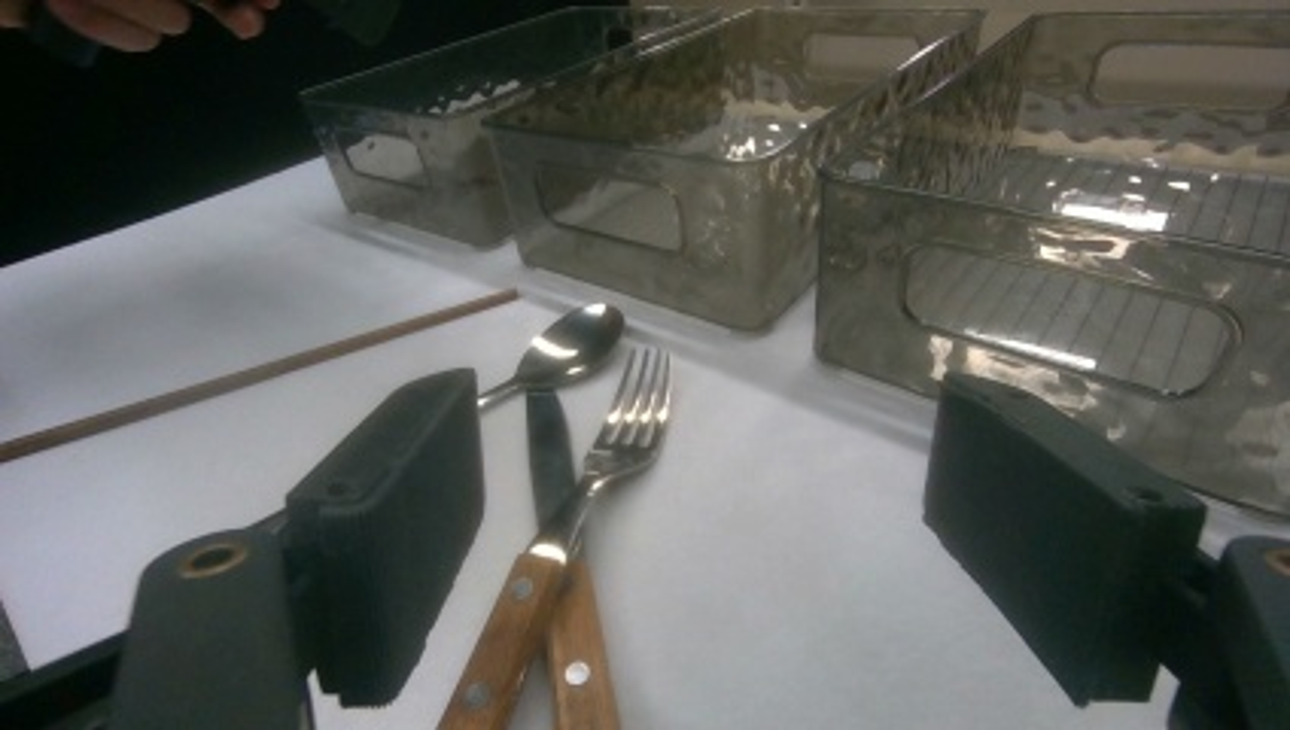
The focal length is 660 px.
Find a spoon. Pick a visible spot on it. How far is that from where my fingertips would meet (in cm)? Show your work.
Where the fingertips would meet: at (696, 403), depth: about 11.2 cm
Spoon: at (570, 348), depth: about 27.8 cm
Forward = object depth - fingertip depth = 27.8 - 11.2 = 16.6 cm
Right of the fingertips: about -4.0 cm
Down from the fingertips: about -1.3 cm
Total distance = sqrt(forward^2 + right^2 + down^2) = sqrt(16.6^2 + (-4.0)^2 + (-1.3)^2) = 17.1 cm
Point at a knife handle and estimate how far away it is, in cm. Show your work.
Location: (576, 634)
Edges: (549, 652), (603, 643)
Span in pixels = sqrt((603 - 549)^2 + (652 - 643)^2) = 55 px
Physical span: about 1.3 cm
Depth = focal length * physical span / span in pixels = 660 * 1.3 / 55 = 15.6 cm
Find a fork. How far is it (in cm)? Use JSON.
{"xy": [625, 448], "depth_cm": 23.2}
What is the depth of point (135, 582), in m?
0.211
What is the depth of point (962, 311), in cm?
26.2
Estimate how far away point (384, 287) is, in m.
0.354
